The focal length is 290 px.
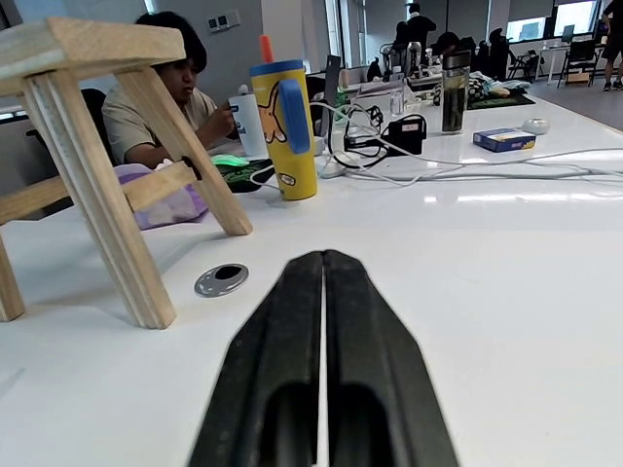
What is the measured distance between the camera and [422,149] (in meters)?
0.69

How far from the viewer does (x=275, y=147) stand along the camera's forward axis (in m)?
0.48

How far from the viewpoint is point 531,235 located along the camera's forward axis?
31.7cm

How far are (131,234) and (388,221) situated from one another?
0.29 m

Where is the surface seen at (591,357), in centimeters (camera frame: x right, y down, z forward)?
(17.5, 6.9, 18.5)

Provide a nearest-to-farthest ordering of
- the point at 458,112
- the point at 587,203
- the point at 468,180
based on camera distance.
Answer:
the point at 587,203 < the point at 468,180 < the point at 458,112

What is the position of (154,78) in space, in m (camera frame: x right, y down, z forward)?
(-0.160, -0.170, 0.294)

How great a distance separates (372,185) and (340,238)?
20.6cm

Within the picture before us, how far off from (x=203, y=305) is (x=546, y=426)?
27.2cm

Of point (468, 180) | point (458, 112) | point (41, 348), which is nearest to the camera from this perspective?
point (41, 348)

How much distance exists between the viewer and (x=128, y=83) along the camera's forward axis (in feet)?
0.94

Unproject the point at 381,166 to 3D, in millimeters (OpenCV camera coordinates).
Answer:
(139, -172, 621)

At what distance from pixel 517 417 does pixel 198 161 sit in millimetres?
358

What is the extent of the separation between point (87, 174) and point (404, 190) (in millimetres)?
417

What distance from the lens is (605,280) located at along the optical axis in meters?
0.24

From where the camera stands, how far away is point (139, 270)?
0.827 feet

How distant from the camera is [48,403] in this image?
21.3cm

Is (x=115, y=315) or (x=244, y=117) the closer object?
(x=115, y=315)

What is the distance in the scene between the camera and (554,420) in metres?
0.16

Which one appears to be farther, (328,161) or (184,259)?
(328,161)

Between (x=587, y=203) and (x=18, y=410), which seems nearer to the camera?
(x=18, y=410)

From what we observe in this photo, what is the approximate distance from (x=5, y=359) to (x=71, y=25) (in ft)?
0.92

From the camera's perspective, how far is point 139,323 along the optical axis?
272 millimetres
